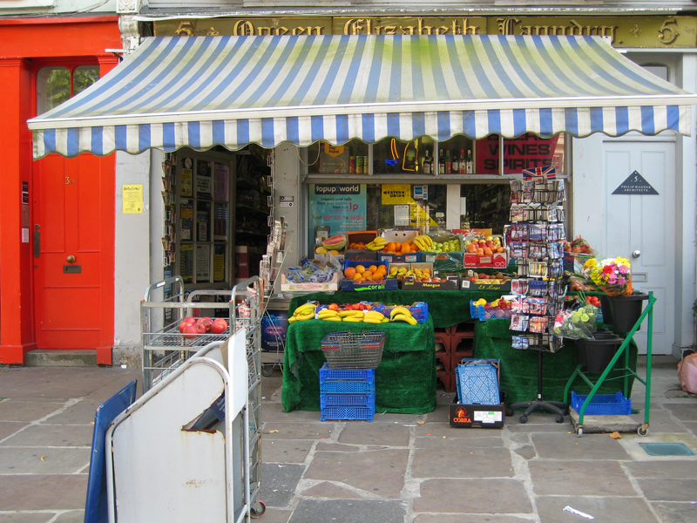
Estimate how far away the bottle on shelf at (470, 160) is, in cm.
803.1
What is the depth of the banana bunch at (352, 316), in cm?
607.4
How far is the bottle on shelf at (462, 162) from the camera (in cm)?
802.3
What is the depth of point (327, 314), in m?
6.055
